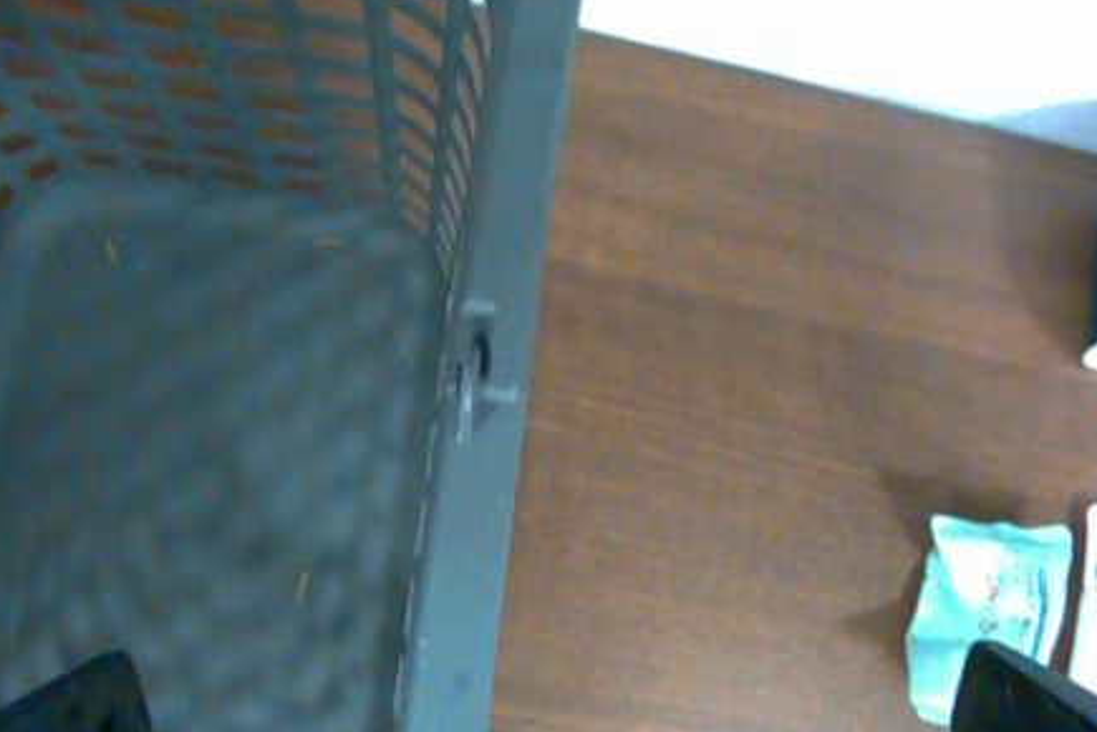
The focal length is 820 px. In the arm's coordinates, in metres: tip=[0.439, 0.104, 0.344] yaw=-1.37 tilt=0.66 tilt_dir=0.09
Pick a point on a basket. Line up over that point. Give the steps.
Basket: at (155, 172)
Spot straight below the gripper: (498, 596)
Error right in the picture ≈ -0.187 m
Error up in the picture ≈ 0.219 m
Picture right, in the arm's axes = (cos(yaw), sin(yaw)) = (cos(-1.37), sin(-1.37)) = (0.199, -0.980)
Picture up, in the arm's axes = (-sin(yaw), cos(yaw)) = (0.980, 0.199)
Move = error right × picture right + error up × picture up = -0.187 × (0.199, -0.980) + 0.219 × (0.980, 0.199) = (0.177, 0.227) m
Goal = tip + move = (0.439, 0.104) + (0.177, 0.227) = (0.616, 0.331) m
Length of the move = √(0.177² + 0.227²) = 0.288 m
Lined up already (within 0.02 m)? 0.288 ≥ 0.02, so no
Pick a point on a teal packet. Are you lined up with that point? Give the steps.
Teal packet: at (994, 564)
Spot straight below the gripper: (498, 596)
Error right in the picture ≈ 0.265 m
Error up in the picture ≈ 0.018 m
Picture right, in the arm's axes = (cos(yaw), sin(yaw)) = (cos(-1.37), sin(-1.37)) = (0.199, -0.980)
Picture up, in the arm's axes = (-sin(yaw), cos(yaw)) = (0.980, 0.199)
Move = error right × picture right + error up × picture up = 0.265 × (0.199, -0.980) + 0.018 × (0.980, 0.199) = (0.070, -0.256) m
Goal = tip + move = (0.439, 0.104) + (0.070, -0.256) = (0.509, -0.152) m
Length of the move = √(0.070² + (-0.256)²) = 0.265 m
Lined up (within 0.02 m)? 0.265 ≥ 0.02, so no
